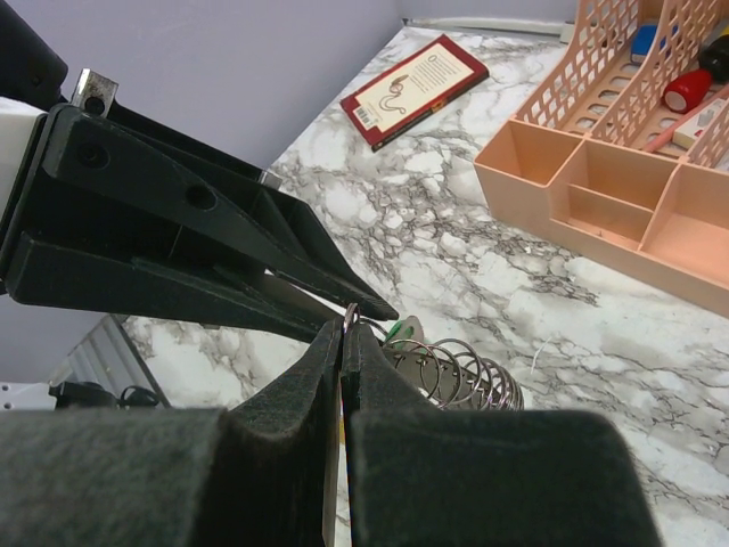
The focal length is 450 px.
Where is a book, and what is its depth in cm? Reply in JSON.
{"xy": [439, 73], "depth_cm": 66.3}
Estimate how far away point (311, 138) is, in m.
0.742
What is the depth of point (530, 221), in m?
0.458
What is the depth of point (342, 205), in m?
0.625
